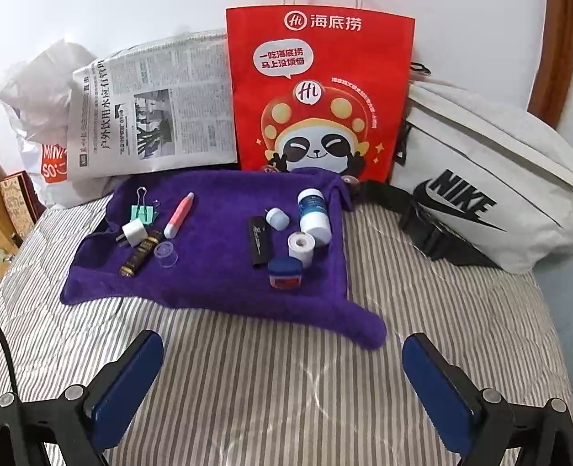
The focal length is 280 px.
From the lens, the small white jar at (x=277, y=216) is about 352 mm away.
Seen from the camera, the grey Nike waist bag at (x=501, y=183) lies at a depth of 267 mm.
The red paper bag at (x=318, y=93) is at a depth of 329 mm.
